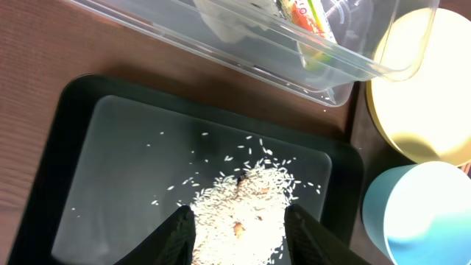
From the lens, the yellow plate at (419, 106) is about 0.286 m away.
The light blue bowl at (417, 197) is positioned to the gripper's right.
The left/right displacement of the black tray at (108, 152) relative to the tool tip is 0.118 m left.
